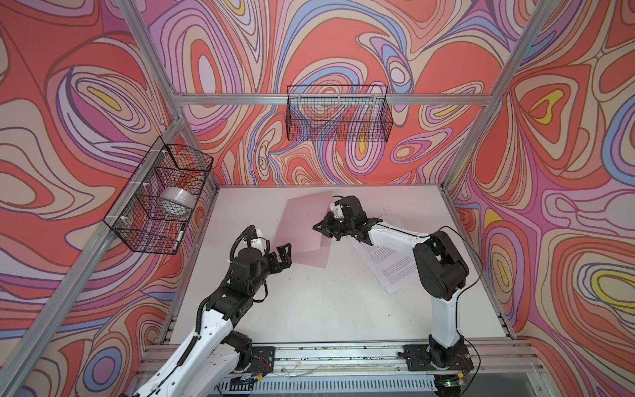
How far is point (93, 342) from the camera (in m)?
0.590
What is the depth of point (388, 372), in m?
0.729
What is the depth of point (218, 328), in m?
0.499
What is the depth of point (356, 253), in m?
0.989
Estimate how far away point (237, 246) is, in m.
0.554
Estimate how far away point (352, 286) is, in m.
0.900
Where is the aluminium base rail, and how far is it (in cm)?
(373, 367), 73.5 cm
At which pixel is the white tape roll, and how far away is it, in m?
(173, 199), 0.720 m
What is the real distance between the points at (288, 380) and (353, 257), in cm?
46.9
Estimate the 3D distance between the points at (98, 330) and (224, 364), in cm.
33.1
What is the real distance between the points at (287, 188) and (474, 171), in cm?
87.0
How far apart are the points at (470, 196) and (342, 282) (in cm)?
69.9
